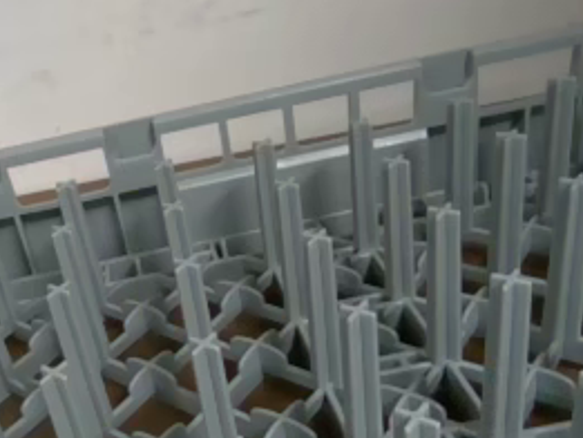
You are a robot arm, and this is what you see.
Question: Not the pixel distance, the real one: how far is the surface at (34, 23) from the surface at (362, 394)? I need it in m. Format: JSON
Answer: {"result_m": 0.412}

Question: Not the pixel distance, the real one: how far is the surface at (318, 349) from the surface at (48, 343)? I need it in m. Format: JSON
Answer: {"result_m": 0.155}

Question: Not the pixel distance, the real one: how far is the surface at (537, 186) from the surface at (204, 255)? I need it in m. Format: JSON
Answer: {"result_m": 0.194}

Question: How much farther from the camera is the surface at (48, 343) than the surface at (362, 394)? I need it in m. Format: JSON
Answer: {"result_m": 0.111}

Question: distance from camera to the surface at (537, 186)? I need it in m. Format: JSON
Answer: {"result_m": 0.453}

